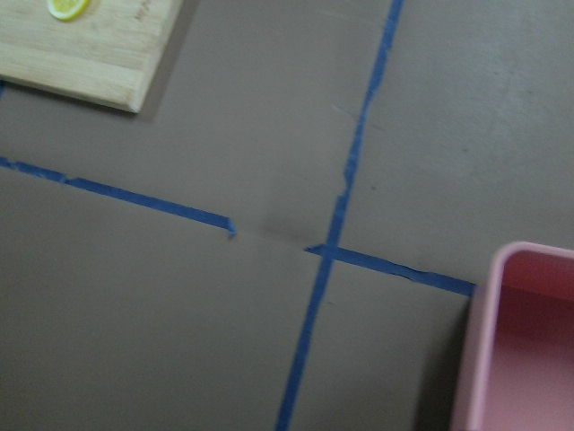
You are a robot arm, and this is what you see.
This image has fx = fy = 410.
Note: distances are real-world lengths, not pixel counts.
<question>The spot at (17, 20) from the spot at (408, 42), distance? No need to be exact.</question>
<answer>Around 17 inches, point to point.</answer>
<question>The spot at (100, 417) from the spot at (78, 75), distance? No need to be exact.</question>
<answer>Around 13 inches, point to point.</answer>
<question>The spot at (109, 167) from the spot at (353, 77), distance? No need to be exact.</question>
<answer>Around 10 inches, point to point.</answer>
<question>Is the spot at (17, 20) in front of the spot at (36, 274), as seen from the camera? True or false?</question>
<answer>False</answer>
